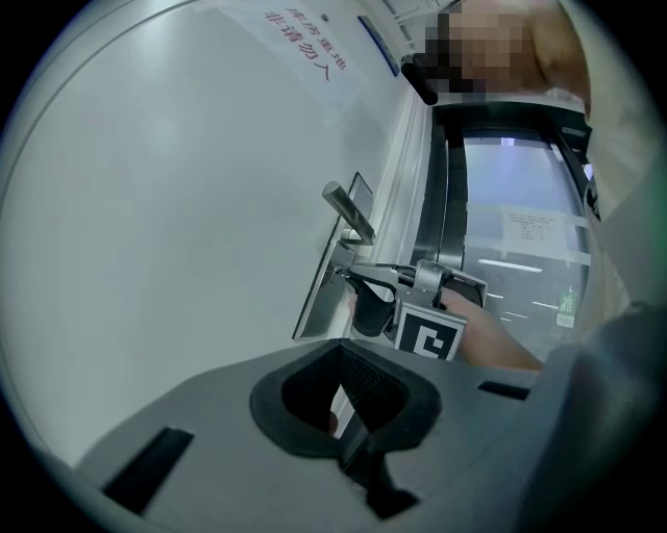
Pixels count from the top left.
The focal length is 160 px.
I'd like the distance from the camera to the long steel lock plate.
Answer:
I'd estimate 10.1 in.
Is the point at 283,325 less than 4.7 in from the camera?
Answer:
No.
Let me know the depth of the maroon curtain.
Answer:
This image doesn't seem to have a maroon curtain in it.
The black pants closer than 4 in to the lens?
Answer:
I can't tell, because I don't see any black pants.
